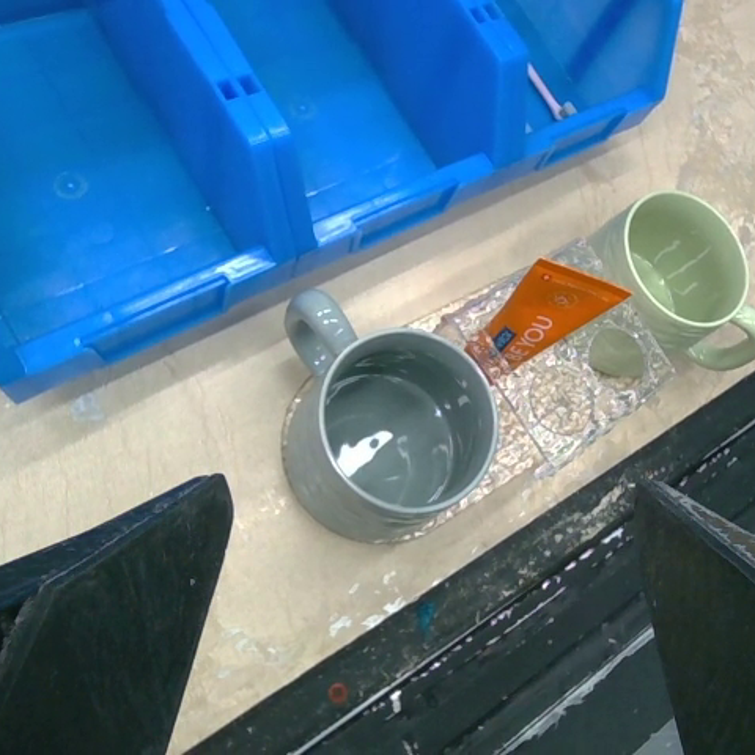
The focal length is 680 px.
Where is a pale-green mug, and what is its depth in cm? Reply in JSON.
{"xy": [669, 250], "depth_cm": 45.9}
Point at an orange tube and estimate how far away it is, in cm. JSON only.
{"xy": [563, 298], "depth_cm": 31.2}
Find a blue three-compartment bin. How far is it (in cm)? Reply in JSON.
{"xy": [123, 158], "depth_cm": 40.0}
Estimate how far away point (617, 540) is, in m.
0.44
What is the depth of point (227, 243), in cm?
40.6
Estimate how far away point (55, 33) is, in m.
0.41
